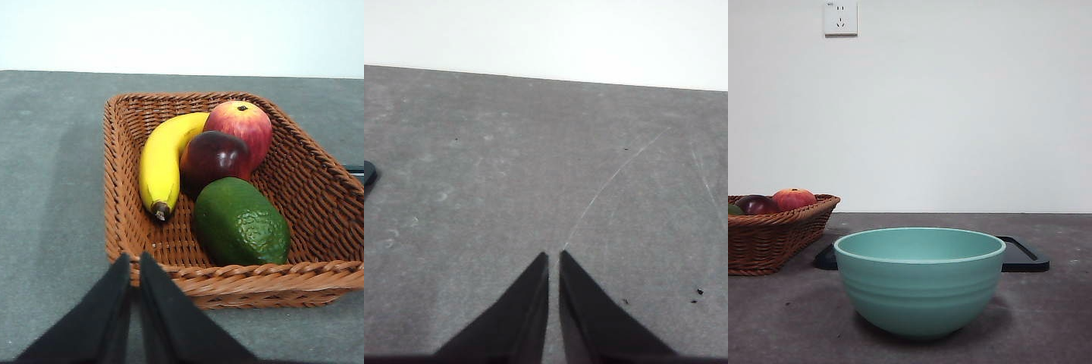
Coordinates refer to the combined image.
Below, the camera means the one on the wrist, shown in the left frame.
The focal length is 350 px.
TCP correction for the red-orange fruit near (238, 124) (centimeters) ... 10 right, then 0 up
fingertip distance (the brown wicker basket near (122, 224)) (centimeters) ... 10
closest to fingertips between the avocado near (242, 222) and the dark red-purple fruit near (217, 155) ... avocado
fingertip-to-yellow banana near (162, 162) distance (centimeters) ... 20
